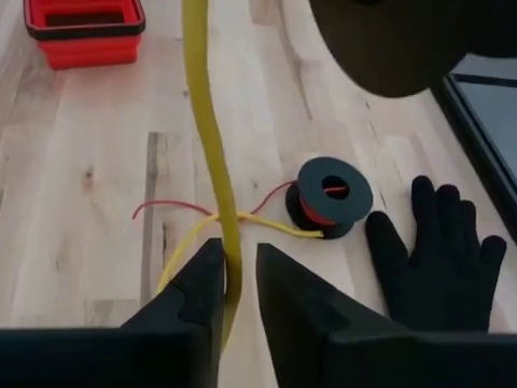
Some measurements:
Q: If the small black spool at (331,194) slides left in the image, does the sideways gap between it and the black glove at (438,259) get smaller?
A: no
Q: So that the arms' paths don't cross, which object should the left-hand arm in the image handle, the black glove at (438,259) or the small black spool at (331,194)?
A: the small black spool
